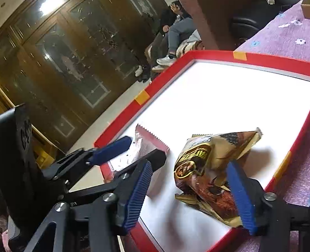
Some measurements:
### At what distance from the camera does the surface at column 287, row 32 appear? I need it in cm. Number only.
22.4

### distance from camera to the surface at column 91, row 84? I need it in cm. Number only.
276.8

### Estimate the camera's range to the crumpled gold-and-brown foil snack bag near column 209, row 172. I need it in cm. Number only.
12.2

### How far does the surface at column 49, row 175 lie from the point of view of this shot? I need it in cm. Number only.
15.4

